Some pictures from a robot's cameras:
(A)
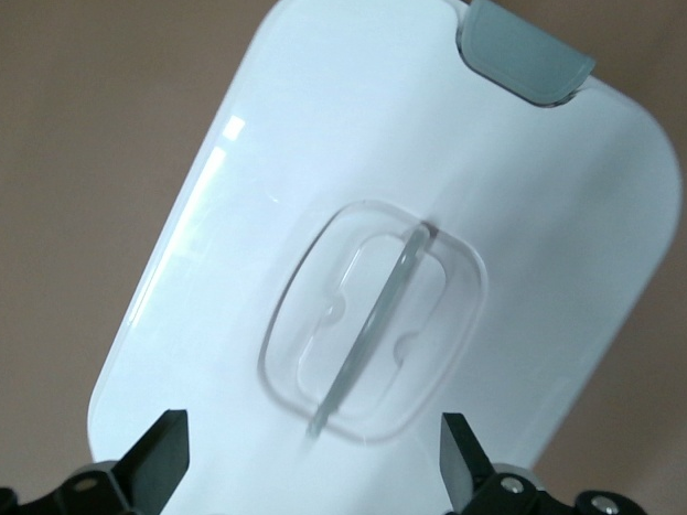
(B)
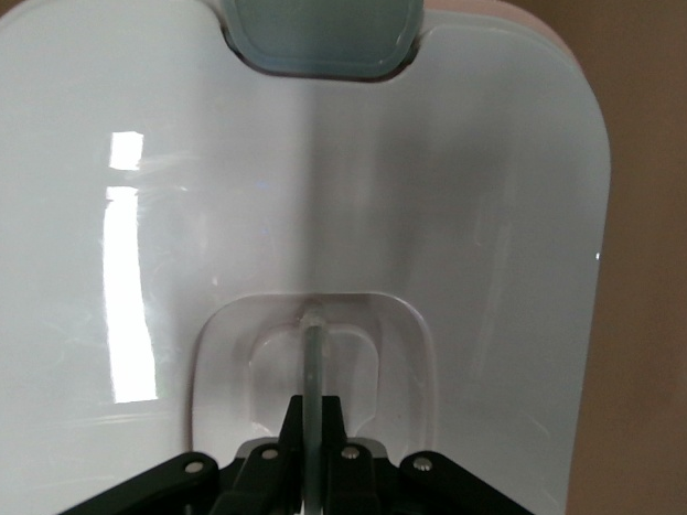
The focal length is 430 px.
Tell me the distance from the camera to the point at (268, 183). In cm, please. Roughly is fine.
Approximately 16 cm
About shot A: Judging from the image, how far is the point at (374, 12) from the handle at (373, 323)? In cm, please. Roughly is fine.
Approximately 16 cm
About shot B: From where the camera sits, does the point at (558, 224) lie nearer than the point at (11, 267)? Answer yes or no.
No
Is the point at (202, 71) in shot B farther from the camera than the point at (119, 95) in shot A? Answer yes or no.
No
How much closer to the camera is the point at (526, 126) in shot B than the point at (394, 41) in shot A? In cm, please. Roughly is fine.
4 cm
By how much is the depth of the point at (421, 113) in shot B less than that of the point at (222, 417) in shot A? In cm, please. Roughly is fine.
8 cm
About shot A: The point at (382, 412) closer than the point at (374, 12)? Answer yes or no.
No
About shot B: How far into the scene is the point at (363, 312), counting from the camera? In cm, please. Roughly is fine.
Approximately 18 cm
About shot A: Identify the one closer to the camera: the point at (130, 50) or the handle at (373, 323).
The handle at (373, 323)
